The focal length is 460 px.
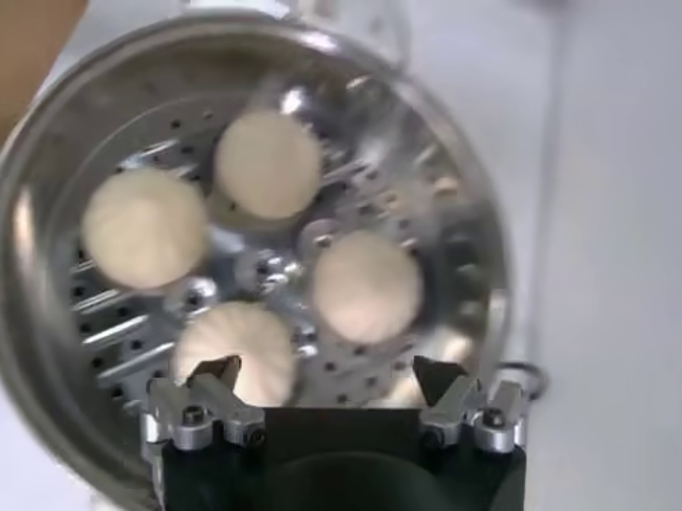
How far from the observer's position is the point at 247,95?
34.8 centimetres

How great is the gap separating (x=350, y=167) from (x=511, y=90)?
0.396 meters

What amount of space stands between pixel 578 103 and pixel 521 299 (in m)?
0.316

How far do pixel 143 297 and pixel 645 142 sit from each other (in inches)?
28.55

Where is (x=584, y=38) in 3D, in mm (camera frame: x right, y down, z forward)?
(366, -328, 713)

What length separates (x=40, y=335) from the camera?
0.803 feet

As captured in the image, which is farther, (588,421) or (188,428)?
(588,421)

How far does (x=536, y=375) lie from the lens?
0.525 meters

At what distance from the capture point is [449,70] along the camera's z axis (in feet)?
2.035

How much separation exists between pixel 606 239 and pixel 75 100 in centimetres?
62.2

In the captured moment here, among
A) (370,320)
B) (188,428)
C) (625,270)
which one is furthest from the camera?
(625,270)

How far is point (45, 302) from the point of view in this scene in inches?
10.10

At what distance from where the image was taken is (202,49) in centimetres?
29.2

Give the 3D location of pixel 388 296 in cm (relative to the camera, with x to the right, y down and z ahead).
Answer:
(2.9, 2.6, 29.1)

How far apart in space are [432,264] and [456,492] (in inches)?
8.61

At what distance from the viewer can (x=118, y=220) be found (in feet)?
0.830

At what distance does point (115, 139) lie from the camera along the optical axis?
1.010ft

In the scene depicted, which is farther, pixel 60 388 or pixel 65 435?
pixel 60 388

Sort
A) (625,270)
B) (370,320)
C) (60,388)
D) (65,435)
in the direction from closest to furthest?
(65,435) → (60,388) → (370,320) → (625,270)

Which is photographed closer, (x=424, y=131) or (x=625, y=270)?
(x=424, y=131)

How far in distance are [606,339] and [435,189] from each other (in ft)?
1.242

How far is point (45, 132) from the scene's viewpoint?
0.239m

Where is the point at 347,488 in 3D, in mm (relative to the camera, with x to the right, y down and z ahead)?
(2, 64, 125)
